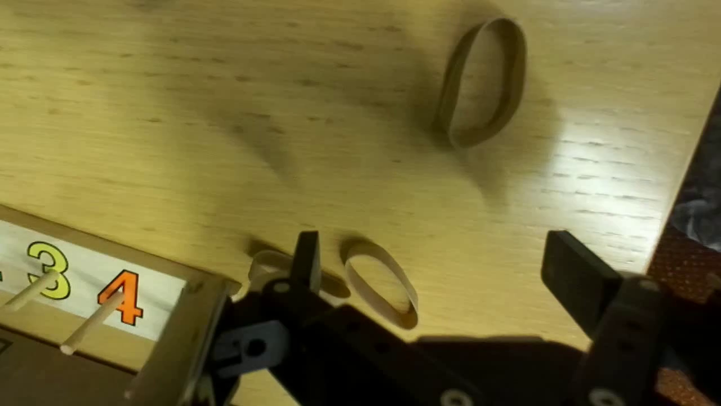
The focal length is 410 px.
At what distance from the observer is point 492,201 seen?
19.1 cm

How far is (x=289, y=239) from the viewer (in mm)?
214

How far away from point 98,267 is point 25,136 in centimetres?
7.6

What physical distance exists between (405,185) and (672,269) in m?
0.215

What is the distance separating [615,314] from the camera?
95 mm

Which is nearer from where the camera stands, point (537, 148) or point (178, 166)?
point (537, 148)

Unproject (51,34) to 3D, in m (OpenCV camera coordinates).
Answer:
(-0.143, -0.079, 0.192)

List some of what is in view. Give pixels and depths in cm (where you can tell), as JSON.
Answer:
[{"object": "wooden board", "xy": [160, 292], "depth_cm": 22.4}, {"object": "tan rubber bands", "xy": [511, 78]}]

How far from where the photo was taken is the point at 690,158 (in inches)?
6.77

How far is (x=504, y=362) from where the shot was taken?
0.088m

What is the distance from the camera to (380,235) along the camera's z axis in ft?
0.676

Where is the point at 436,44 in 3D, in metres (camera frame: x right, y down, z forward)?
(0.032, -0.065, 0.170)

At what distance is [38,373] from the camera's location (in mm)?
249

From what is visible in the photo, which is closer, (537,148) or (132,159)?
(537,148)

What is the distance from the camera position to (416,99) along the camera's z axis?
18.0 centimetres

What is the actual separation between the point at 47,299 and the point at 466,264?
239 mm

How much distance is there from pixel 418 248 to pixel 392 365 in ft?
0.424

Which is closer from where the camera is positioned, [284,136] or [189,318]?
[189,318]
